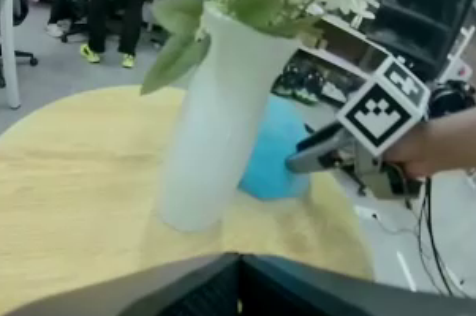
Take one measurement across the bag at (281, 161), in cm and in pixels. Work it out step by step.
True span ≈ 15.2 cm
Edges: (268, 200), (299, 110)
Apparent span = √((299 - 268)² + (200 - 110)²) = 95 px
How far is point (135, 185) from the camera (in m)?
0.300
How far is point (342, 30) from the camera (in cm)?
285.9
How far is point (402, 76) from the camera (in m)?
0.224
